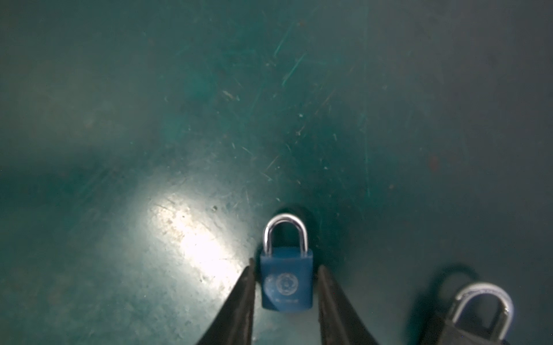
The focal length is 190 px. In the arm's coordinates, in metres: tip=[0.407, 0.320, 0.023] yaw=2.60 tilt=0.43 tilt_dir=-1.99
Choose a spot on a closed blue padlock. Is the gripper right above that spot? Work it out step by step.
Closed blue padlock: at (285, 283)
Going straight down, the gripper lands at: (284, 277)
Gap right in the picture ≈ 0.001 m
Gap up in the picture ≈ 0.000 m
Picture right, in the arm's axes = (cos(yaw), sin(yaw)) = (cos(2.60), sin(2.60)) = (-0.857, 0.516)
Picture up, in the arm's axes = (-sin(yaw), cos(yaw)) = (-0.516, -0.857)
Move = gap right * picture right + gap up * picture up = 0.001 * (-0.857, 0.516) + 0.000 * (-0.516, -0.857) = (-0.001, 0.001) m
Goal = tip + move = (0.407, 0.320) + (-0.001, 0.001) = (0.406, 0.321) m
Distance to move = sqrt((-0.001)^2 + 0.001^2) = 0.001 m
Lined up (within 0.02 m)? 0.001 < 0.02, so yes
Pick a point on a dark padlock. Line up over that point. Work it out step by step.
Dark padlock: at (467, 325)
Going straight down, the gripper lands at: (284, 277)
Gap right in the picture ≈ 0.089 m
Gap up in the picture ≈ -0.024 m
Picture right, in the arm's axes = (cos(yaw), sin(yaw)) = (cos(2.60), sin(2.60)) = (-0.857, 0.516)
Picture up, in the arm's axes = (-sin(yaw), cos(yaw)) = (-0.516, -0.857)
Move = gap right * picture right + gap up * picture up = 0.089 * (-0.857, 0.516) + (-0.024) * (-0.516, -0.857) = (-0.064, 0.066) m
Goal = tip + move = (0.407, 0.320) + (-0.064, 0.066) = (0.343, 0.386) m
Distance to move = sqrt((-0.064)^2 + 0.066^2) = 0.092 m
Lined up to begin with (within 0.02 m)? 0.092 >= 0.02, so no
